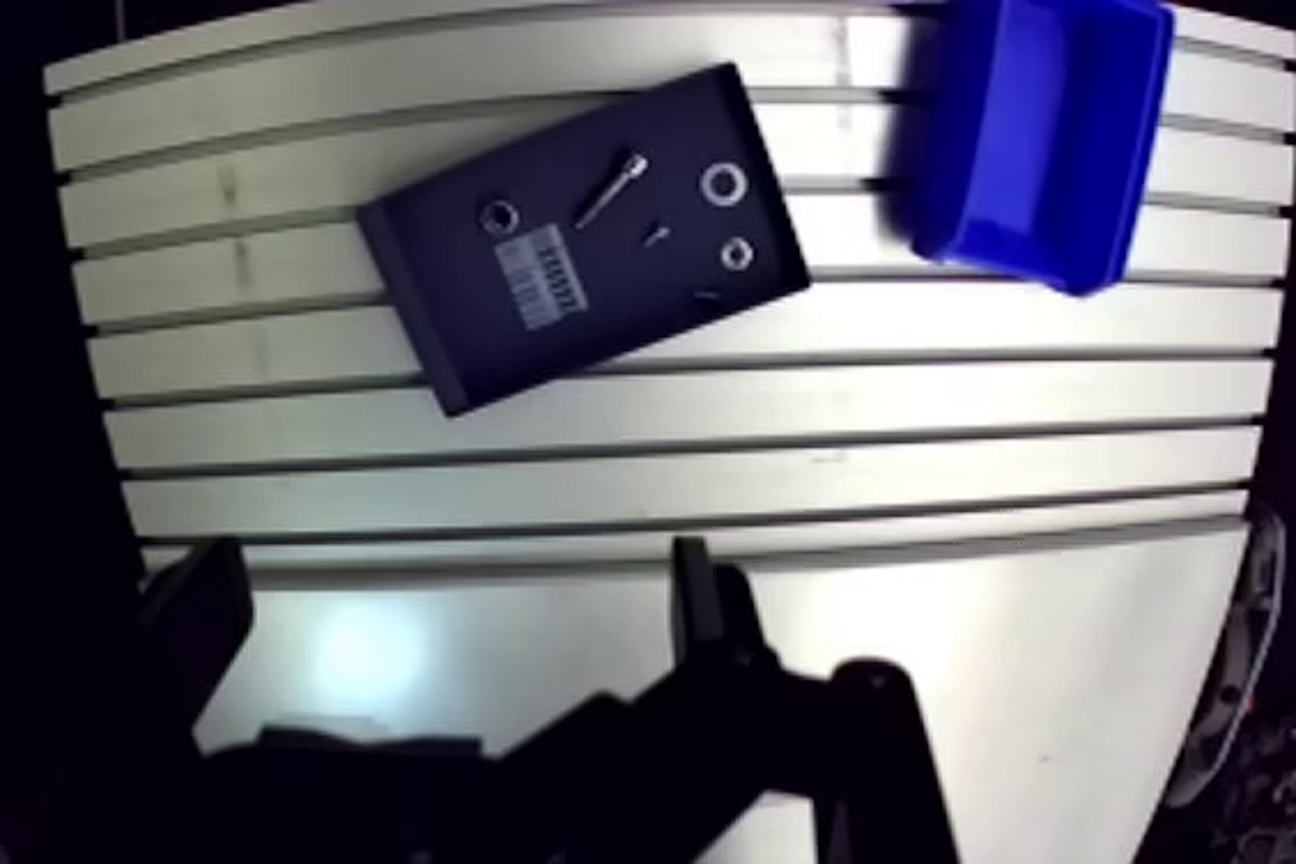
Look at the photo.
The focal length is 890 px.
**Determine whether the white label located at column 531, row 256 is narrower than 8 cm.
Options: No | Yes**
Yes

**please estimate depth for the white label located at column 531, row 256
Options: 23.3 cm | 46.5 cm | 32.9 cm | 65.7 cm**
46.5 cm

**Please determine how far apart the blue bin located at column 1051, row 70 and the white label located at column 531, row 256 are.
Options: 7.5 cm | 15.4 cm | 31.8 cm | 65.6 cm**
31.8 cm

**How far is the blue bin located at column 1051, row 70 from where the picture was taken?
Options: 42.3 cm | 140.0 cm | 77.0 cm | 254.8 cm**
42.3 cm

